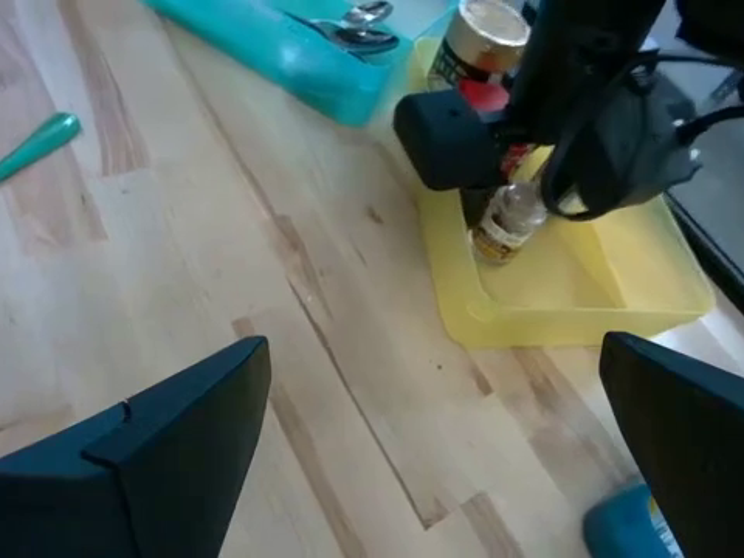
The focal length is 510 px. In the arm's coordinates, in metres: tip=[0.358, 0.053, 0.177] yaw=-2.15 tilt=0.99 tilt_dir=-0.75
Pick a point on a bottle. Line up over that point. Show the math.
Bottle: at (504, 227)
Going straight down, the gripper lands at: (334, 517)
Offset right in the picture ≈ 0.100 m
Offset up in the picture ≈ 0.184 m
Picture right, in the arm's axes = (cos(yaw), sin(yaw)) = (cos(-2.15), sin(-2.15)) = (-0.547, -0.837)
Picture up, in the arm's axes = (-sin(yaw), cos(yaw)) = (0.837, -0.547)
Move = offset right · picture right + offset up · picture up = 0.100 · (-0.547, -0.837) + 0.184 · (0.837, -0.547) = (0.099, -0.184) m
Goal = tip + move = (0.358, 0.053) + (0.099, -0.184) = (0.457, -0.131) m
Distance to move = √(0.099² + (-0.184)²) = 0.209 m
Already lined up (within 0.02 m)? 0.209 ≥ 0.02, so no
